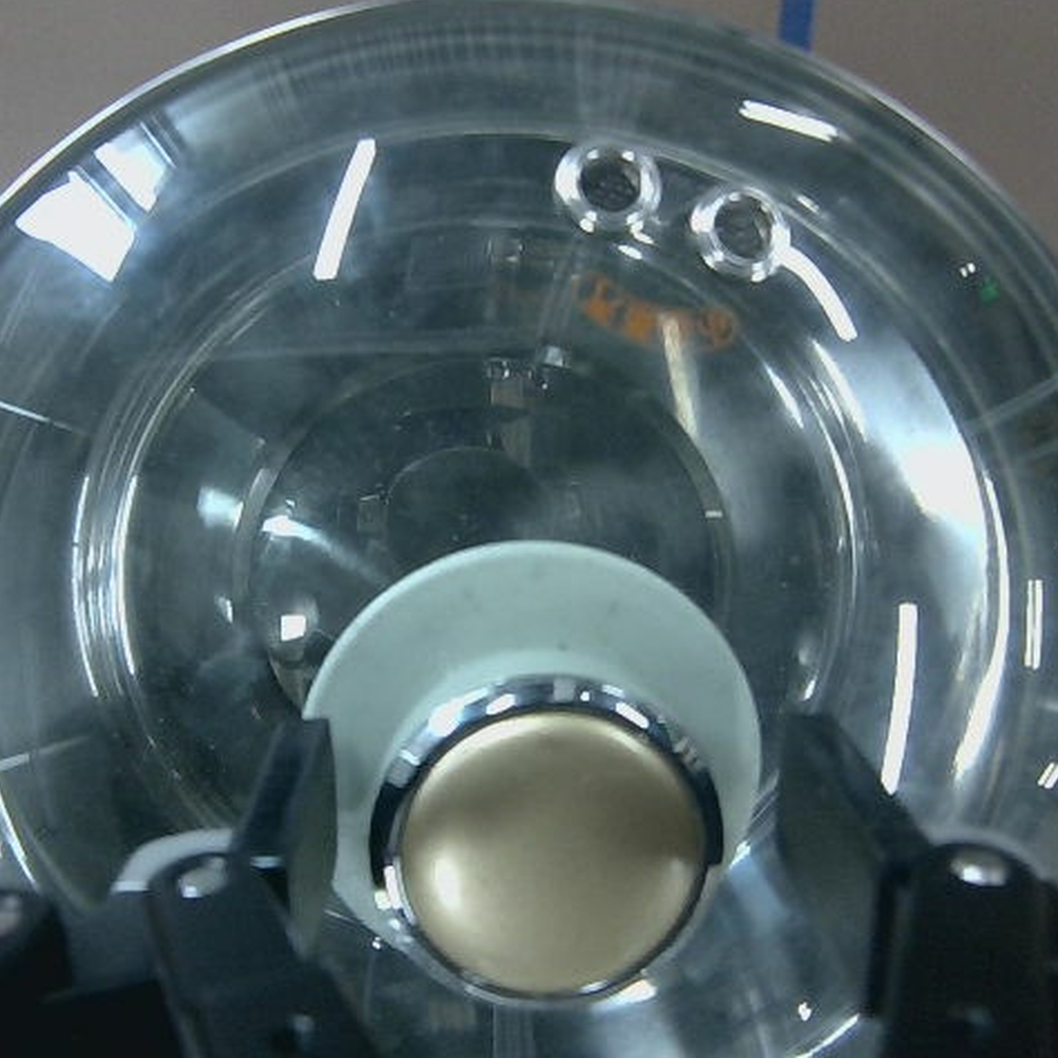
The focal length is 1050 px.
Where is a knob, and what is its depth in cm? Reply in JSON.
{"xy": [552, 860], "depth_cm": 12.9}
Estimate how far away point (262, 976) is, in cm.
8.9
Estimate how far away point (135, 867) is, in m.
0.108
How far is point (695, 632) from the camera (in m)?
0.153
